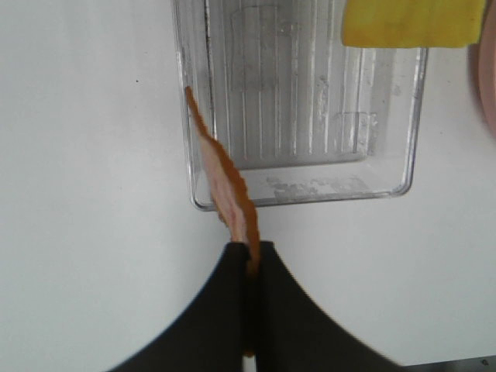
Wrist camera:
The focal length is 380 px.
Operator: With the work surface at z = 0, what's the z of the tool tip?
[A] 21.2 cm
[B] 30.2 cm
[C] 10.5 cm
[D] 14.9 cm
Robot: [D] 14.9 cm
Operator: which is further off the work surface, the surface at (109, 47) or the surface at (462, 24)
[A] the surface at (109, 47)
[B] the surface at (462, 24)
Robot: [B] the surface at (462, 24)
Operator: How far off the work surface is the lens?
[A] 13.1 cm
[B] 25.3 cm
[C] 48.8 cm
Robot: [B] 25.3 cm
